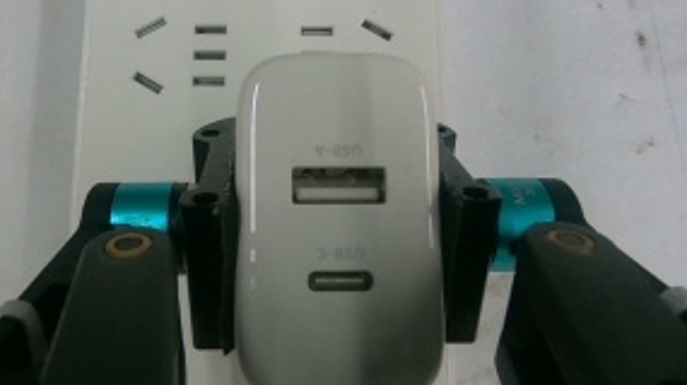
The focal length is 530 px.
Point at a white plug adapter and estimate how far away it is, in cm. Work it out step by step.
Position in the image: (338, 304)
Opposite edges: (242, 228), (437, 228)
Span in the image = 437 - 242 = 195 px
True span ≈ 3.2 cm
Distance from the camera = focal length × true span / span in the image = 530 × 3.2 / 195 = 8.7 cm
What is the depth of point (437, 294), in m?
0.084
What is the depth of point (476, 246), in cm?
8.3
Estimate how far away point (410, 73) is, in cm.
9.1
